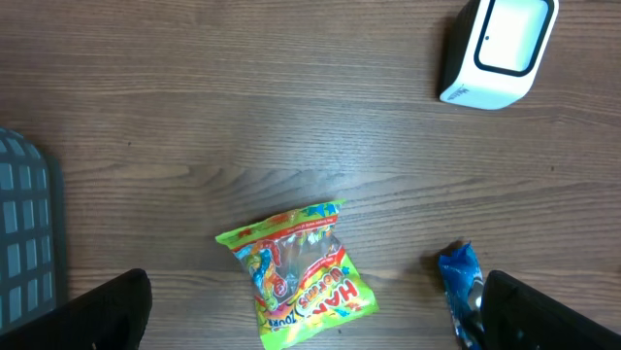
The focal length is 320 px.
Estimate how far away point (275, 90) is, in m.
0.388
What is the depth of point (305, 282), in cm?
34.8
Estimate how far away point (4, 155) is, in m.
0.265
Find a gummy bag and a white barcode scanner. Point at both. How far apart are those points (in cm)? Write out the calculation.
Gummy bag: at (313, 296), depth ≈ 35.5 cm
White barcode scanner: at (503, 27), depth ≈ 33.7 cm
Offset in the image plane ≈ 35.9 cm
Depth offset = 35.5 - 33.7 = 1.8 cm
Total distance = √(offset in the image plane² + depth offset²) = √(35.9² + 1.8²) = 35.9 cm
